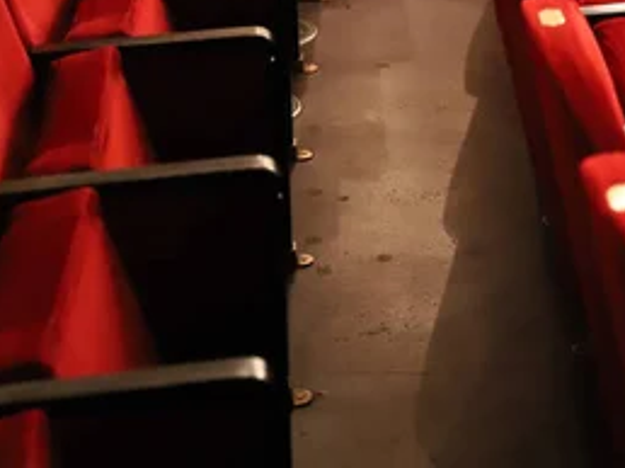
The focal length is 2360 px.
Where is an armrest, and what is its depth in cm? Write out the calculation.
Pixel: (195, 250)
Edge pixels: (13, 180), (284, 314)
Span in pixels = √((284 - 13)² + (314 - 180)²) = 302 px
Physical span ≈ 41.5 cm
Depth = focal length × physical span / span in pixels = 2360 × 41.5 / 302 = 324.3 cm
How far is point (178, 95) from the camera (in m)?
3.654
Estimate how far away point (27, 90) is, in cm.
350.9
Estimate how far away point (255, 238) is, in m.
3.249
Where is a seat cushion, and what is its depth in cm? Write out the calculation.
Pixel: (54, 299)
Edge pixels: (15, 379), (95, 195)
Span in pixels = √((95 - 15)² + (379 - 195)²) = 201 px
Physical span ≈ 25.8 cm
Depth = focal length × physical span / span in pixels = 2360 × 25.8 / 201 = 302.9 cm
